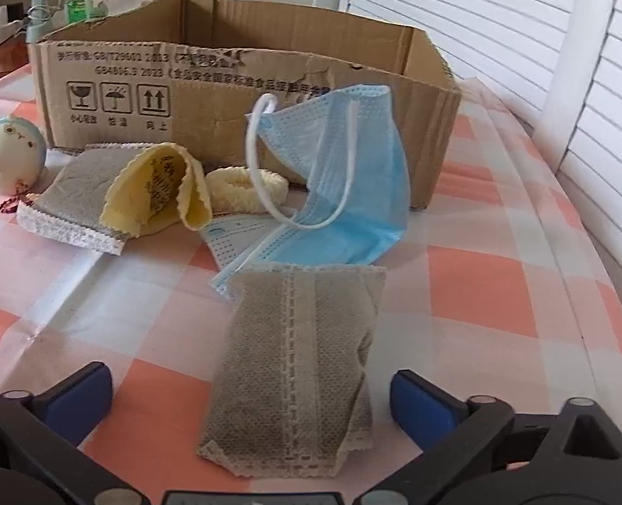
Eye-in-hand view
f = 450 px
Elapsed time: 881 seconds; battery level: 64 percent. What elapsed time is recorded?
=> 881 seconds.
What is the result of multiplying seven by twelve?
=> Eighty-four.
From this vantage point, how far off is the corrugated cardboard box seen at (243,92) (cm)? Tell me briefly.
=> Estimated at 22.7 centimetres.
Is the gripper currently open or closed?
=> It is open.
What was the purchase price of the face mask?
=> The photo cannot show that.
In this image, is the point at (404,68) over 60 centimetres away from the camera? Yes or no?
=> no
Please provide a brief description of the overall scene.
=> A gripper is positioned over a table covered with a checked cloth in pinkish-red and white. A grey fabric sachet lies between its jaws, with a blue face mask, a yellow strip and another grey sachet beyond it. An open cardboard box stands behind these items, and white slatted panels are visible in the background.
